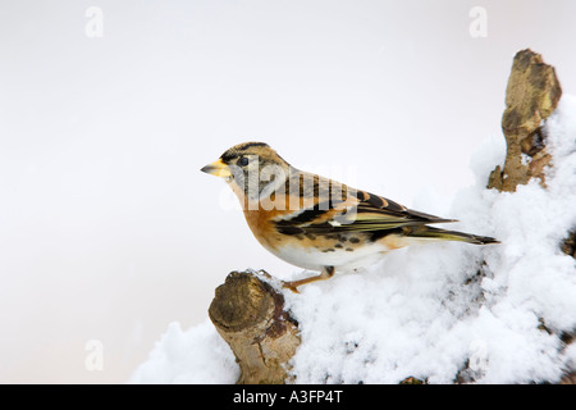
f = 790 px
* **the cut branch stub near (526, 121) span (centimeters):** 6
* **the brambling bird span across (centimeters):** 6
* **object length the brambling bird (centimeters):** 15
